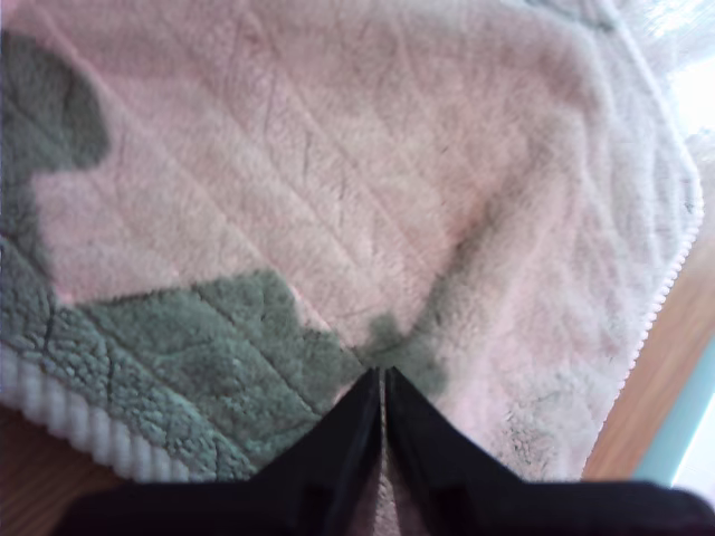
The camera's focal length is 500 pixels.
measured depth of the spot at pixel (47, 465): 4.6 inches.
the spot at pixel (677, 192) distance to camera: 10.9 inches.
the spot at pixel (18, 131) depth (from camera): 4.7 inches.
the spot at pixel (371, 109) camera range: 6.7 inches.
